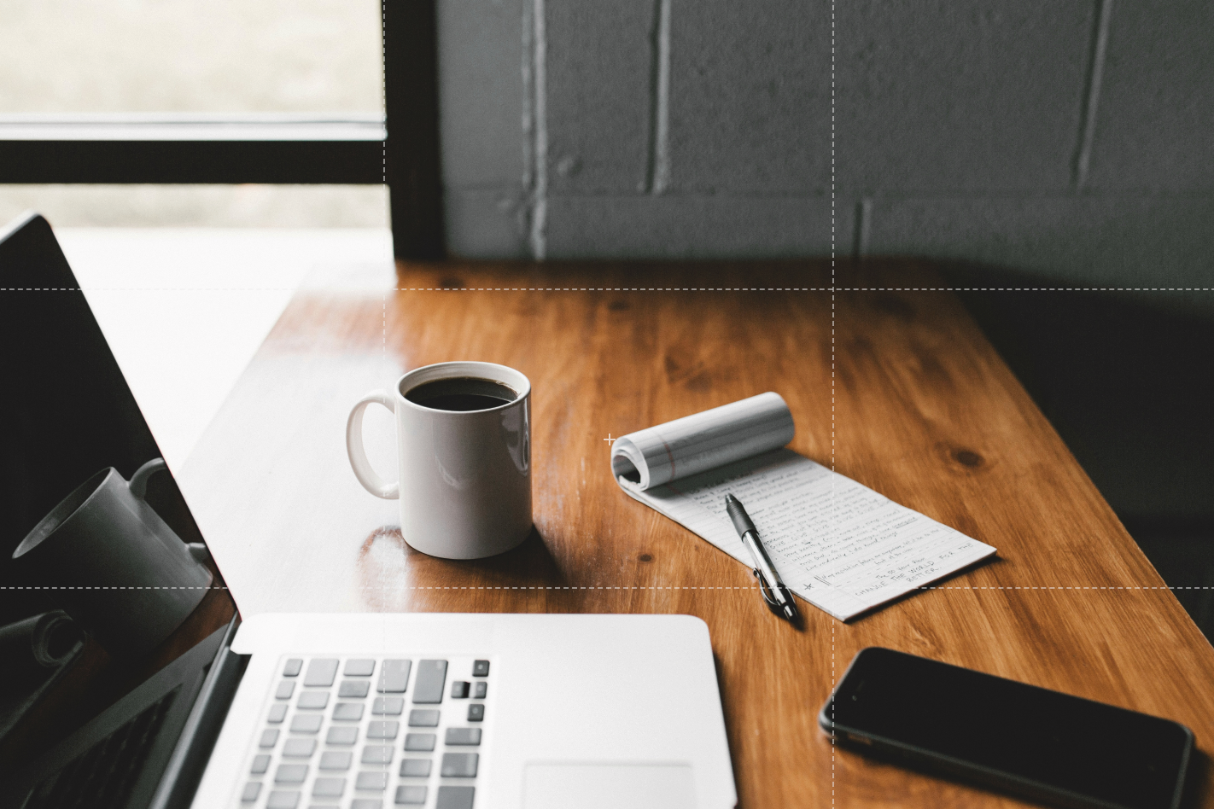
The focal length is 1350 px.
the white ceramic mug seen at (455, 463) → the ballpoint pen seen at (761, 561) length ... 179 millimetres
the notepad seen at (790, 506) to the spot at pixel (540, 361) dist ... 291 millimetres
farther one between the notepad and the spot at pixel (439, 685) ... the notepad
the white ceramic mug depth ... 738 millimetres
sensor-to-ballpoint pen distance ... 757 millimetres
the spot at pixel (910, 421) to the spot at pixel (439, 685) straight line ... 436 millimetres
